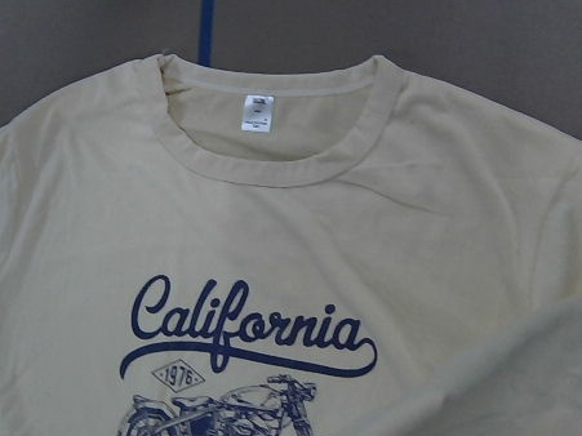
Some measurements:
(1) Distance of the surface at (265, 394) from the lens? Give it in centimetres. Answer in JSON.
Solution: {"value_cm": 39.9}
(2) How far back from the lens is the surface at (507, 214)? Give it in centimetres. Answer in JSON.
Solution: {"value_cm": 37.0}
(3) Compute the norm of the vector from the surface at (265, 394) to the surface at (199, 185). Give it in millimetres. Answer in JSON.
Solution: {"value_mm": 152}
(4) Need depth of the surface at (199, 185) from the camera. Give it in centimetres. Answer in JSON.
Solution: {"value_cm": 42.6}
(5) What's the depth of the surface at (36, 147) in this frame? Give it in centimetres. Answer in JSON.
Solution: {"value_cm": 46.4}
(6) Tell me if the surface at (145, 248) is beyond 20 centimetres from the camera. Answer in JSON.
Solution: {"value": true}
